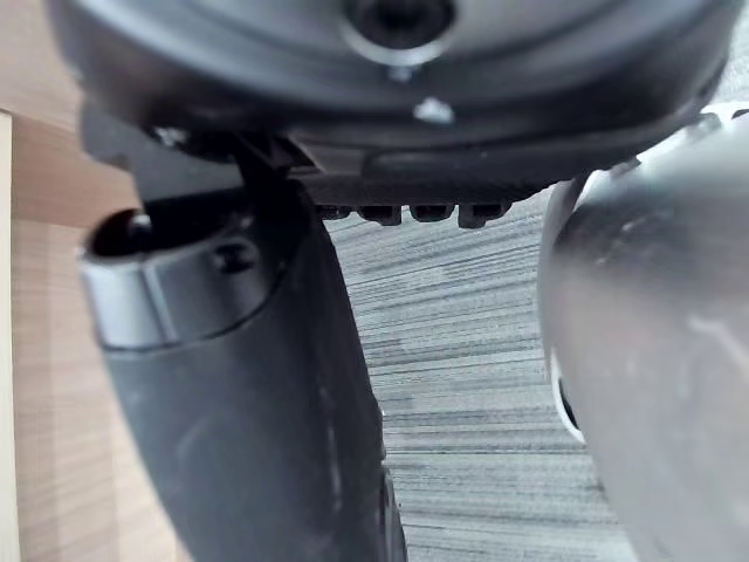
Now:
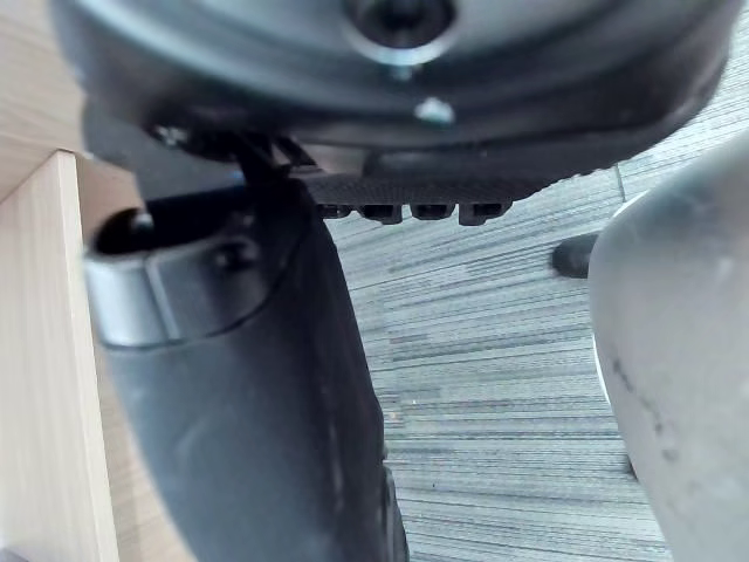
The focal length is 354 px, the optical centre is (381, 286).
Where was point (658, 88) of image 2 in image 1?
on the gripper
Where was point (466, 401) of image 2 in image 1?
[438, 411]
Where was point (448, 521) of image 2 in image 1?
[414, 545]
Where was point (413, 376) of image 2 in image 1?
[384, 384]
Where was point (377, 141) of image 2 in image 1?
on the gripper
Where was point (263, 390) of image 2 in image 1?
on the gripper
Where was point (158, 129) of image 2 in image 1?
on the gripper
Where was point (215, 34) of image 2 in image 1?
on the gripper
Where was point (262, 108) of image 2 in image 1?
on the gripper
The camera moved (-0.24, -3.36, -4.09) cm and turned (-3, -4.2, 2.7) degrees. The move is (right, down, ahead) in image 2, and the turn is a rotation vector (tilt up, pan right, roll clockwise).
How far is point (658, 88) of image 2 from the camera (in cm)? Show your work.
Same point in image 1: it moves with the camera, so can't triangulate
Depth by eye ≈ 4.8 cm
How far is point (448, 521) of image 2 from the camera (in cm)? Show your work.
Same point in image 1: (414, 545)
Lens distortion: small
Without the rotation = (414, 545) rotated by (3, 4.2, -2.7) degrees = (450, 518)
Parallax in y = 518 − 521 = -3 px, too small to triangulate
Depth by eye ≈ 70.6 cm
